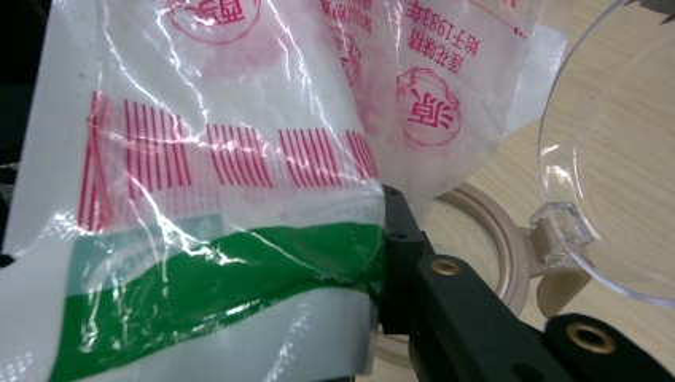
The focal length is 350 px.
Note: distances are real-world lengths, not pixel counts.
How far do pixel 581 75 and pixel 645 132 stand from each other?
23.0cm

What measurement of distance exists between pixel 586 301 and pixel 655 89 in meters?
0.221

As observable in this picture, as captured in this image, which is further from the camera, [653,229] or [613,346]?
[653,229]

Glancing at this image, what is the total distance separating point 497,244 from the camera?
5.33 inches

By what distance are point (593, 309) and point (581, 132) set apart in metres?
0.134

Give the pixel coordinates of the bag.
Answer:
(241, 159)

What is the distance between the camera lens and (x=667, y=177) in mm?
244

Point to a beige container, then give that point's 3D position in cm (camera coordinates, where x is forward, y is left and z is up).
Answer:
(495, 239), at (13.6, -6.3, -1.9)

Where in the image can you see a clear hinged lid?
[613, 159]

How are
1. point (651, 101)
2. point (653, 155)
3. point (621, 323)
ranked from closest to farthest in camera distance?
1. point (621, 323)
2. point (653, 155)
3. point (651, 101)

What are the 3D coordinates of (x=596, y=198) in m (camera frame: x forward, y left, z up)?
(0.241, -0.182, -0.005)

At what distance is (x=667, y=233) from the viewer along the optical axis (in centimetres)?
22.0

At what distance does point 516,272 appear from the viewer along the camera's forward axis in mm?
125

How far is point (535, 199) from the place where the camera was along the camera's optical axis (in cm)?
24.7

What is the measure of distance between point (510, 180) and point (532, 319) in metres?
0.103

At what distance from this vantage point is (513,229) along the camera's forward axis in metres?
0.135

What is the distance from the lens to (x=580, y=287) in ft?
0.471

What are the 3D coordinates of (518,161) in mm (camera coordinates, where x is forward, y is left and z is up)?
(269, -142, 23)

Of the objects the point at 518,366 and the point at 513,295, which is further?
the point at 513,295

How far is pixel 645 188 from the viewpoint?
0.241m
